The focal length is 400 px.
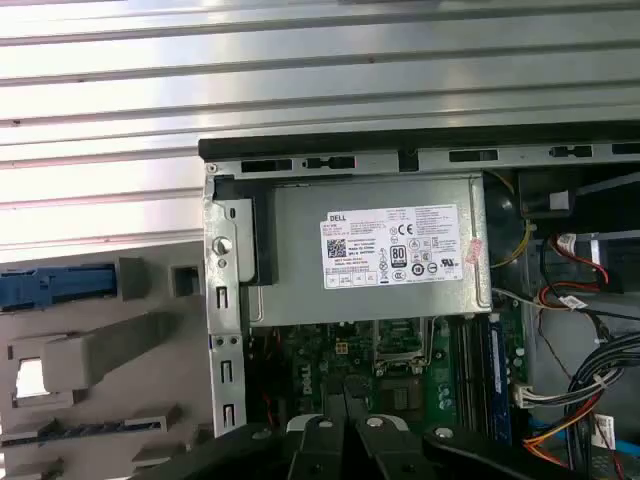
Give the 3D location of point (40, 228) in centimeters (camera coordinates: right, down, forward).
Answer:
(-26.5, -1.5, 37.5)

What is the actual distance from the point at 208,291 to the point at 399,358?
0.209 m

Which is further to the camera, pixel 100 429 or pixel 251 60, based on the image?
pixel 251 60

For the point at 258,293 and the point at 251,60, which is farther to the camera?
the point at 251,60

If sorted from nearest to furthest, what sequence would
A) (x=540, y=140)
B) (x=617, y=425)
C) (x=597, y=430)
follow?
(x=540, y=140), (x=597, y=430), (x=617, y=425)

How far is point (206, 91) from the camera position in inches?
15.09

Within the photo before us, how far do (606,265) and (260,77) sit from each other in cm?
33.5

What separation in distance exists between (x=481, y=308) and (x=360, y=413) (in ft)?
0.388

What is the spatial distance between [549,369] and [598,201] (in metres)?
0.177

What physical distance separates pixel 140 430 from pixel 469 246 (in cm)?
31.1

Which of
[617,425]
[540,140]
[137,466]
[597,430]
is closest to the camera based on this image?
[540,140]

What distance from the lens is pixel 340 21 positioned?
389mm

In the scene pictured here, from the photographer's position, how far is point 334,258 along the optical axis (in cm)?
21.9

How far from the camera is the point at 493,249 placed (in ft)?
1.217

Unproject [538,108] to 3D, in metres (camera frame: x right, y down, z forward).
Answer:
(0.219, -0.135, 0.391)

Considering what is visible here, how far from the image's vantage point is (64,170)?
0.378 m

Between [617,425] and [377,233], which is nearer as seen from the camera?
[377,233]

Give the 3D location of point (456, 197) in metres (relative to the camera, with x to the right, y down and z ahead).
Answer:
(0.078, -0.026, 0.221)

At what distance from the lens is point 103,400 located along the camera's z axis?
0.361 metres

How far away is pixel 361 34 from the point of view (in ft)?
1.277

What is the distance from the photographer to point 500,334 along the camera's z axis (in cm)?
33.7

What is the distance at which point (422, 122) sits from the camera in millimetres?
387

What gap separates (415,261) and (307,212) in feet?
0.215
